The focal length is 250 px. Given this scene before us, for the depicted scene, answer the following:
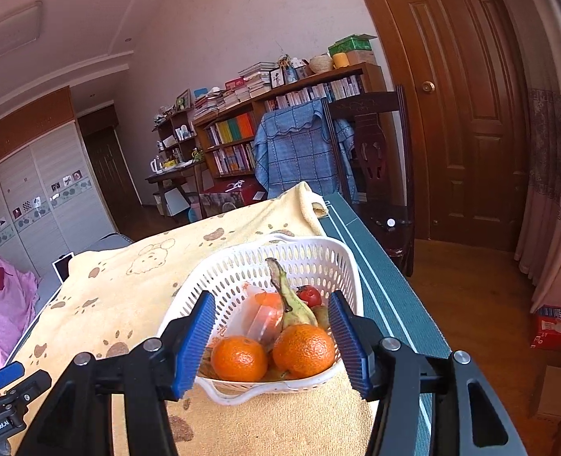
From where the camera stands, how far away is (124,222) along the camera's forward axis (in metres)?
3.93

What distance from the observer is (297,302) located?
6.94 inches

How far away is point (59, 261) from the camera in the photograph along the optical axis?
3.690ft

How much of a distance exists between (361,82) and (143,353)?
1.37 m

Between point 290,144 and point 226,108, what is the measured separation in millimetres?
723

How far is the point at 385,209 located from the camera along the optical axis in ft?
3.56

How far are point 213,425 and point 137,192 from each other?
225.51 inches

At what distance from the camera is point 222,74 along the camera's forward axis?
72.90 inches

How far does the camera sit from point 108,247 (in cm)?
184.2

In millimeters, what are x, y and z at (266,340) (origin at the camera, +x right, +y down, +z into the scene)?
(-11, 96, 199)

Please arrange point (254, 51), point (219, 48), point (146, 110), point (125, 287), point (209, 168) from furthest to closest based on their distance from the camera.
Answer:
1. point (146, 110)
2. point (209, 168)
3. point (219, 48)
4. point (254, 51)
5. point (125, 287)

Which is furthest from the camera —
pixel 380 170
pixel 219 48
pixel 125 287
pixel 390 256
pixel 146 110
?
pixel 146 110

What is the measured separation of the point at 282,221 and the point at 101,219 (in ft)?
12.28

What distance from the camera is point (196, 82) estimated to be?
2.11 metres

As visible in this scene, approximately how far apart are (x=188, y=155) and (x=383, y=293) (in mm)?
2739

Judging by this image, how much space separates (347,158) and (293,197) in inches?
31.78

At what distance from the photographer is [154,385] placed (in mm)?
54

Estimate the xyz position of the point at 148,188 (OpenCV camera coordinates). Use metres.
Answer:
(-2.509, -0.772, 4.282)

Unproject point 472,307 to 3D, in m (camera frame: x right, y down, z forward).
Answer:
(0.882, 0.351, 0.858)

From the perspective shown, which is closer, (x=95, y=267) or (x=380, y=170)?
(x=95, y=267)

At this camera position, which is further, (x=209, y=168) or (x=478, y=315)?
(x=209, y=168)

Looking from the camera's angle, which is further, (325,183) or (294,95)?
(294,95)

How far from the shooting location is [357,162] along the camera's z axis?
3.807 ft
